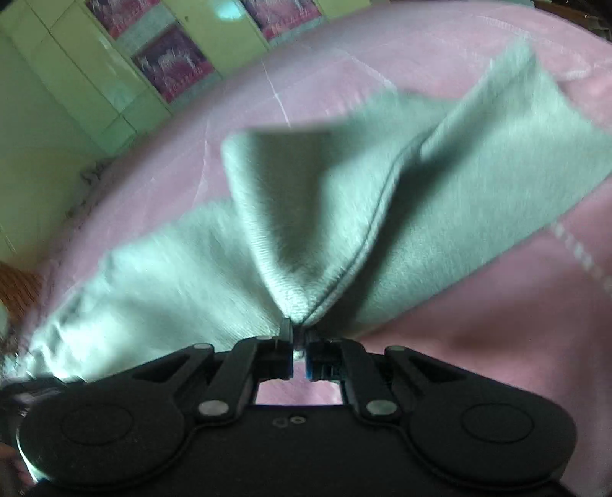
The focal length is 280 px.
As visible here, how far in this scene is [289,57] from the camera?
0.71 m

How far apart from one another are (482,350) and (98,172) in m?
1.56

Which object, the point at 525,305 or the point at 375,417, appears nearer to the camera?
the point at 375,417

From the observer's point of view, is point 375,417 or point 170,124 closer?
point 375,417

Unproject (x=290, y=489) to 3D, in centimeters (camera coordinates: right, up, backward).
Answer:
(-0.2, -3.8, -3.6)

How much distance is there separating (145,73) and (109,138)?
53.4 cm

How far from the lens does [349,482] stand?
0.04 metres

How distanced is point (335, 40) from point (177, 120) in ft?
2.30

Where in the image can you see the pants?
[325, 214]

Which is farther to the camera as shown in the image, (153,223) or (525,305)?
(153,223)

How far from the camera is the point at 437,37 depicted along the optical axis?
364mm

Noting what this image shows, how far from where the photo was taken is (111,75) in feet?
3.96

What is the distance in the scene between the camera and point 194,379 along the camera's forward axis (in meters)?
0.07

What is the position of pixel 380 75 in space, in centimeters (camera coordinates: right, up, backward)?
(12.5, 29.1, -36.5)

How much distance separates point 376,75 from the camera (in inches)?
14.54

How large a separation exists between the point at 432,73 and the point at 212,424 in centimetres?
44.6

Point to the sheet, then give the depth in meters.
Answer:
(478, 325), 0.135 meters

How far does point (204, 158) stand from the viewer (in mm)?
499

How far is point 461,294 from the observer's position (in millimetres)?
138
